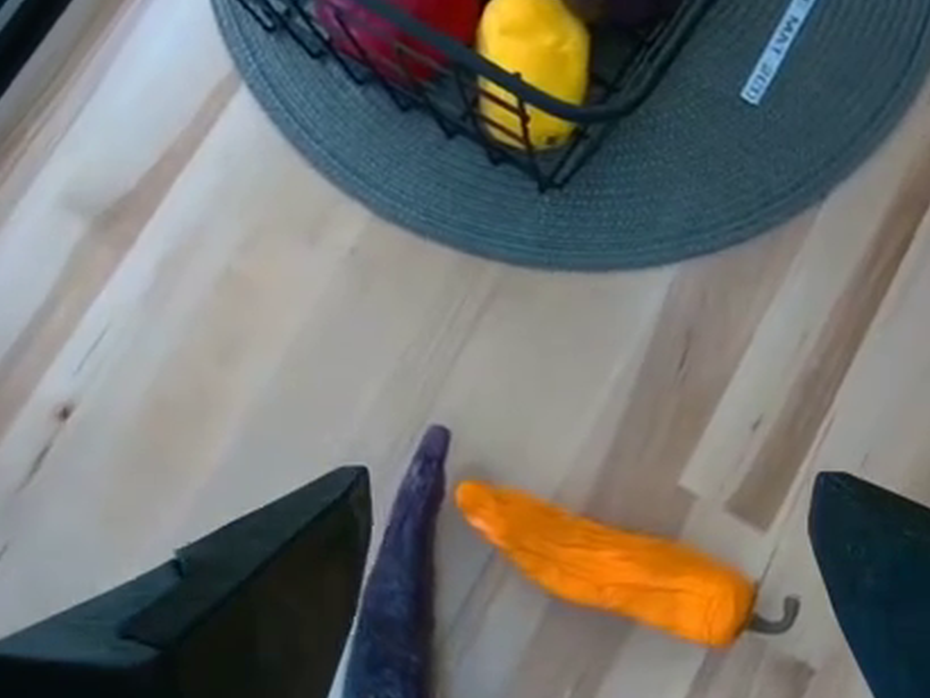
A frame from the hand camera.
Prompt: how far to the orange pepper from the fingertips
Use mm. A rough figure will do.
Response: 186 mm

